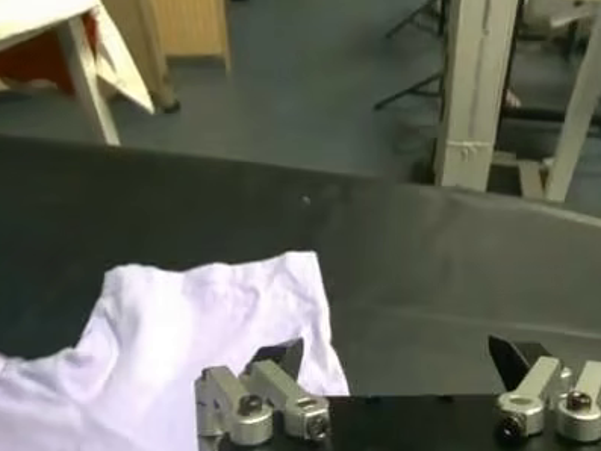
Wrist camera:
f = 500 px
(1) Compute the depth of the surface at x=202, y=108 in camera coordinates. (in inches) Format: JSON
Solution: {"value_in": 92.7}
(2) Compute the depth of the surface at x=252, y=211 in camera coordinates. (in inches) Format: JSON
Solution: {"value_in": 16.9}
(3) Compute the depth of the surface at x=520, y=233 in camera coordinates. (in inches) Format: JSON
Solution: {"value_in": 15.0}
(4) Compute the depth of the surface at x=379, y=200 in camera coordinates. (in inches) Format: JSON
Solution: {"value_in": 16.9}
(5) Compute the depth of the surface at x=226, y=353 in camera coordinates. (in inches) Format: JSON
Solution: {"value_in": 12.5}
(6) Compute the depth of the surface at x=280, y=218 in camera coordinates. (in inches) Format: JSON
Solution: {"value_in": 16.5}
